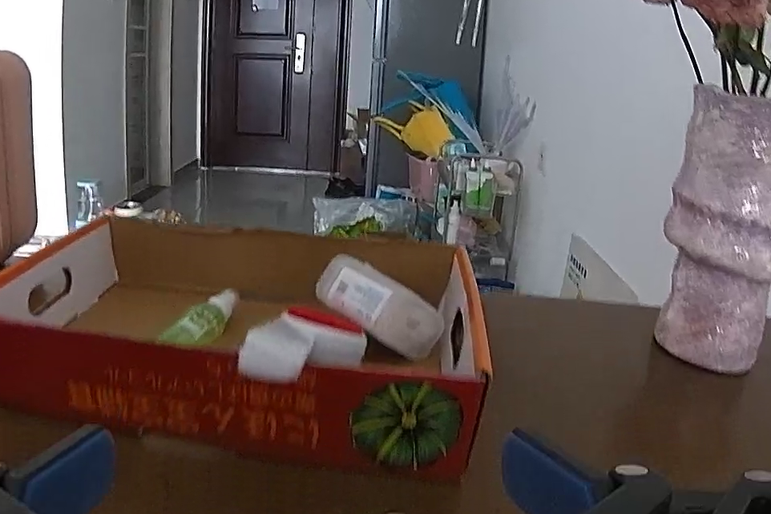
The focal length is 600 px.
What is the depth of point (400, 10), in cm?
266.3
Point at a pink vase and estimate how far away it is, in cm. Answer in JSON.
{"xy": [733, 224], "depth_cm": 38.5}
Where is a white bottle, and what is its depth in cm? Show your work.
Position in the image: (355, 289)
Edge pixels: (326, 269), (437, 344)
Apparent size = √((437 - 326)² + (344 - 269)²) = 134 px
Actual size ≈ 10.0 cm
Distance from the camera = focal length · actual size / apparent size = 600 · 10.0 / 134 = 44.8 cm
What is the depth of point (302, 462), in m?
0.32
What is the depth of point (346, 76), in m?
4.39
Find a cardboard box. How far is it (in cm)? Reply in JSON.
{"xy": [57, 333], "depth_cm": 31.3}
